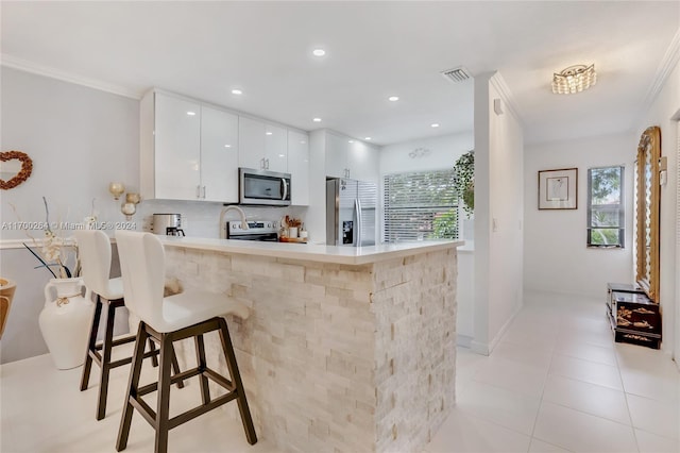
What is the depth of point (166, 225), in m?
3.252
